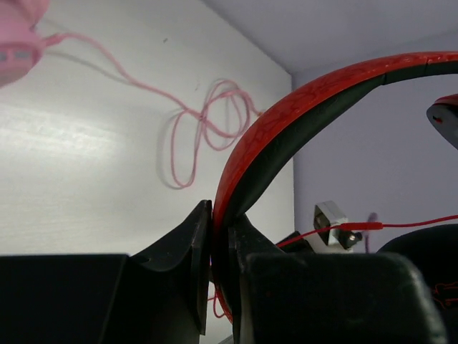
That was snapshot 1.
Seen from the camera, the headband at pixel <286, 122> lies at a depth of 0.100 m.
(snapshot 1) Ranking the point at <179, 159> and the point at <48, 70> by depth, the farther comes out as the point at <179, 159>.
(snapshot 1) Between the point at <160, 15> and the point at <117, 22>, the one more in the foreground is the point at <117, 22>.
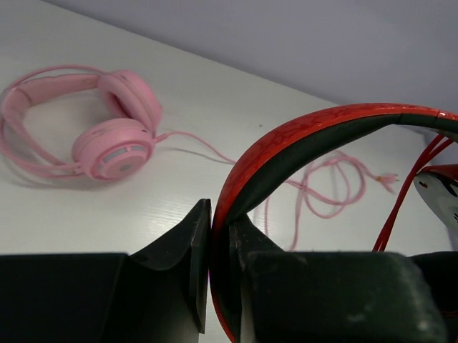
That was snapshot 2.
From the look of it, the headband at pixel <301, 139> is 0.106 m from the camera.
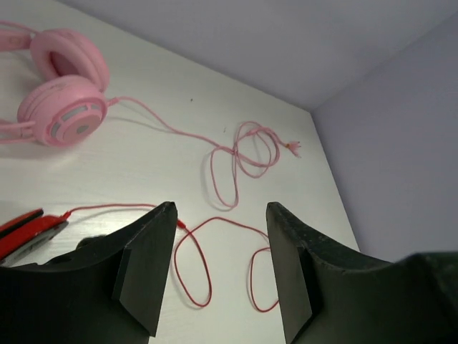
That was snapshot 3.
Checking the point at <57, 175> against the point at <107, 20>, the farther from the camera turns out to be the point at <107, 20>.
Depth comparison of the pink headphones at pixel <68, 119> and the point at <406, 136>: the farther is the point at <406, 136>.
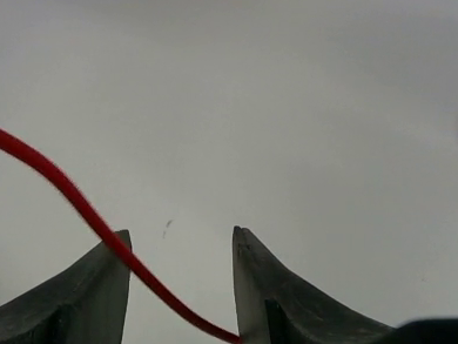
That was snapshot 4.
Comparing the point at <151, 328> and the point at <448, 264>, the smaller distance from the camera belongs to the point at <448, 264>.
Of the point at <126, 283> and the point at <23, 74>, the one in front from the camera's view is the point at <126, 283>.
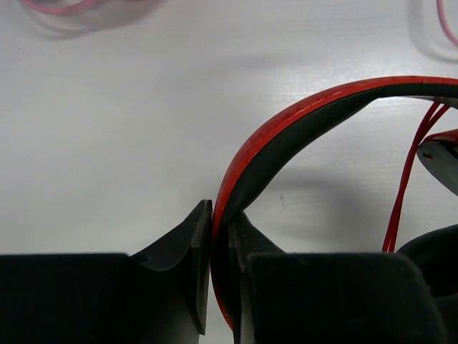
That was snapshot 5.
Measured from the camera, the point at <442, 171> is 0.151 m away.
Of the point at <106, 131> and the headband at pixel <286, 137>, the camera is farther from the point at <106, 131>.
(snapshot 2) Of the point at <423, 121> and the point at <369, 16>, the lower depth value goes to the point at <423, 121>.
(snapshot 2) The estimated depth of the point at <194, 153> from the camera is 0.494 m.
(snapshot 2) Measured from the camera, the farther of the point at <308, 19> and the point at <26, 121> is the point at <308, 19>.
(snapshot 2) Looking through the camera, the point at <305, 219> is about 0.538 m away.
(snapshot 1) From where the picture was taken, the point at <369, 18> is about 0.641 m away.
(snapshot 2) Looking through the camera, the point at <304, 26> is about 0.511 m away.
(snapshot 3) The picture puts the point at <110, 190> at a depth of 0.415 m.
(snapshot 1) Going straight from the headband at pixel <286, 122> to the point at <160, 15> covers 0.477 m.
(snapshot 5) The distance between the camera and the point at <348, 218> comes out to 0.262 m.
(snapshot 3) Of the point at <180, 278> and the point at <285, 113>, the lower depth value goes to the point at <180, 278>.
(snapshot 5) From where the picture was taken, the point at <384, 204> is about 0.259 m away.
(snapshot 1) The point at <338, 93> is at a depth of 0.100 m.
